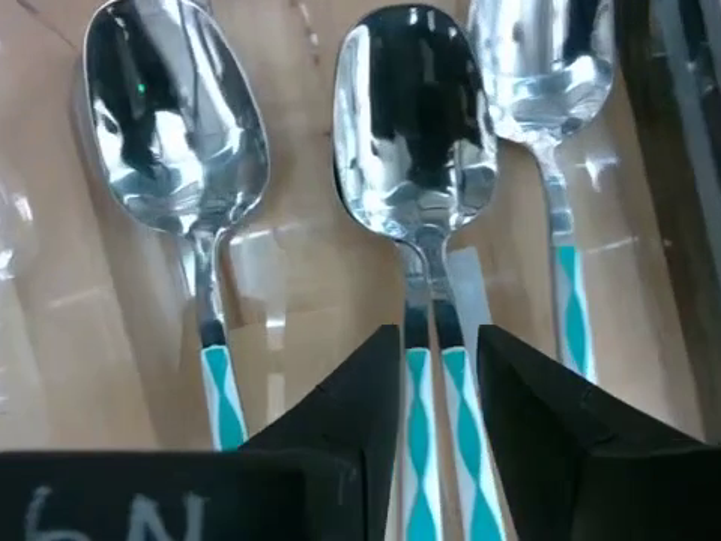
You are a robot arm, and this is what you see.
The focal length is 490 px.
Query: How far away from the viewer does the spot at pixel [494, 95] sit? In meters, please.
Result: 0.121 meters
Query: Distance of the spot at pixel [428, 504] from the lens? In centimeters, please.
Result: 11.8 centimeters
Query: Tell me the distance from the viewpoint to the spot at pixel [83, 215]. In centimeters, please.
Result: 13.7 centimeters
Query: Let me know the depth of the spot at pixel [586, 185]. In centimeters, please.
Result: 13.6 centimeters
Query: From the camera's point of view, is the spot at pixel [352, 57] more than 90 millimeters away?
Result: yes
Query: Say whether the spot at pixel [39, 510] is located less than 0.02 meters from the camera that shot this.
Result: no
